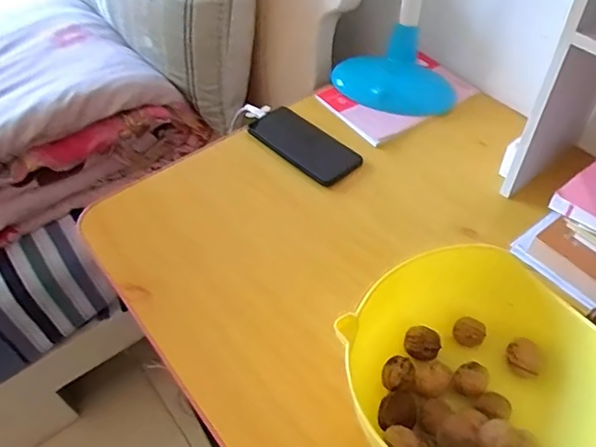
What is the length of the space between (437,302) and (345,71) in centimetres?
45.4

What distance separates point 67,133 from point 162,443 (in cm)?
85.2

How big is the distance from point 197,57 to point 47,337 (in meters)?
0.60

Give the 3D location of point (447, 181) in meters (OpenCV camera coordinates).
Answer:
(0.205, -0.057, 0.712)

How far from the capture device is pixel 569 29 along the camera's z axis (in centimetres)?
48.2

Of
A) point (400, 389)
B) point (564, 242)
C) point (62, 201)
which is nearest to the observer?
point (400, 389)

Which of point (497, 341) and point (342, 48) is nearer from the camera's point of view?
point (497, 341)

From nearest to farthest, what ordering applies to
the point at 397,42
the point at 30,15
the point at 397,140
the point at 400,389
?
the point at 400,389
the point at 397,140
the point at 397,42
the point at 30,15

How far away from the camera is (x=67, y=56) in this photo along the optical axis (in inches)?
36.67

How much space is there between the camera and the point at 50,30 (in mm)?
964

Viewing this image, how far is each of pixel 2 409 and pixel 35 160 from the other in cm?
51.9

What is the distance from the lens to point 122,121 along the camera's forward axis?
889 mm

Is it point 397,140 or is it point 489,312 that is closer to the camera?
point 489,312

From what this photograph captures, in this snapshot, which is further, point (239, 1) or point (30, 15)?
point (30, 15)

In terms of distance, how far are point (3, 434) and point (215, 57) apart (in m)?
0.86

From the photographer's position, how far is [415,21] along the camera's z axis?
0.75 meters

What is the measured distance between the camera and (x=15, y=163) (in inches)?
33.84

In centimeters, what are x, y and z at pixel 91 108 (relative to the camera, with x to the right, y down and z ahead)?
(-33.0, -18.4, 84.7)

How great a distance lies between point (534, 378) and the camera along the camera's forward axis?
0.48 meters

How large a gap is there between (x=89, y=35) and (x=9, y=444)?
2.768 ft

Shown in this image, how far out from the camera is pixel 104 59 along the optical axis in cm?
91.0

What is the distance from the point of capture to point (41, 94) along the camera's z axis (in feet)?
2.75

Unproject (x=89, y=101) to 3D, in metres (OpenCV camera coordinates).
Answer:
(-0.328, -0.192, 0.835)
